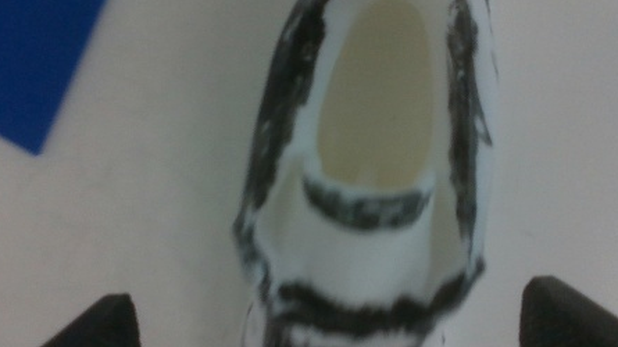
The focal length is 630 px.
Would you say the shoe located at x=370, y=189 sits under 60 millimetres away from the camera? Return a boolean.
False
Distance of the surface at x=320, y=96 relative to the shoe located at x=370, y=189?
Somewhere around 21 millimetres.
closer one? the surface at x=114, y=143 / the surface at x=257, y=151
Looks like the surface at x=257, y=151.
